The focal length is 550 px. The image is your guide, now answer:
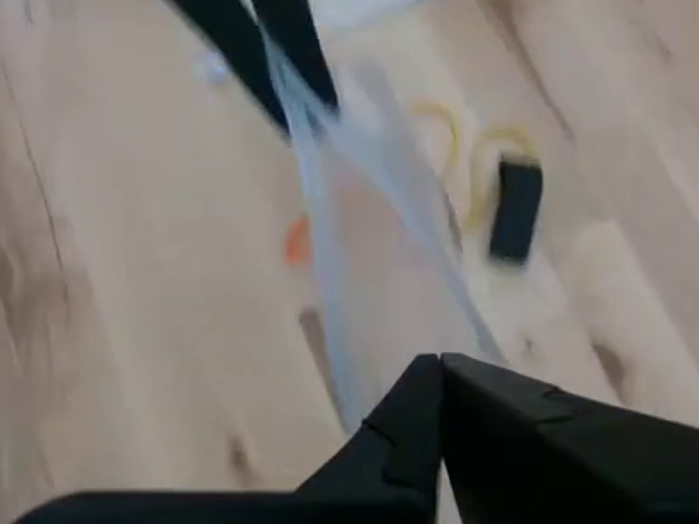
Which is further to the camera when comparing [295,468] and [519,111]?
[519,111]

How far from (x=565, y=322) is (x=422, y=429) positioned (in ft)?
0.751

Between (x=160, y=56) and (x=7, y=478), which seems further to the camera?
(x=160, y=56)

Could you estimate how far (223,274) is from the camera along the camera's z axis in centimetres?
28.7

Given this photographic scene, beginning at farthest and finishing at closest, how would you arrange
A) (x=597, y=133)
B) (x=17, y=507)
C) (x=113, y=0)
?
(x=113, y=0) → (x=597, y=133) → (x=17, y=507)

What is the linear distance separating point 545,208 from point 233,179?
168 mm

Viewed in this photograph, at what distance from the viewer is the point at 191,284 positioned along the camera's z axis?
28.6 cm

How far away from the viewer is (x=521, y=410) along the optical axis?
0.225 ft

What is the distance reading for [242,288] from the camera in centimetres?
28.5

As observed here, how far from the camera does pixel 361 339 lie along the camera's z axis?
27.6 centimetres

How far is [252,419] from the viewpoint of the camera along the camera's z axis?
0.876ft

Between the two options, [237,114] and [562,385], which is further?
[237,114]

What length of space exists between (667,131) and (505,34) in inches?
4.27

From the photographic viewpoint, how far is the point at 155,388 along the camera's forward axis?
27.2 centimetres

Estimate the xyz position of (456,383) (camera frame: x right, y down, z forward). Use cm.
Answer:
(1.7, 2.0, 8.7)

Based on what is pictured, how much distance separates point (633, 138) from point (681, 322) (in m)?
0.106

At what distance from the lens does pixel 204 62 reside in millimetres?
322

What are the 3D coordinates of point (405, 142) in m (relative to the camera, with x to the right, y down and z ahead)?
(0.031, -0.066, 0.305)

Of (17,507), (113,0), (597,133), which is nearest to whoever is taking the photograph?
(17,507)

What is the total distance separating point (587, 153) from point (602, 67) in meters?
0.058

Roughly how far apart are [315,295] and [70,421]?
5.18 inches

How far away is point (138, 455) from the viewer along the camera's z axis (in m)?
0.264

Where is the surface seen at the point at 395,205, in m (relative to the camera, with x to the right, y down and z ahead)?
(0.025, -0.030, 0.295)
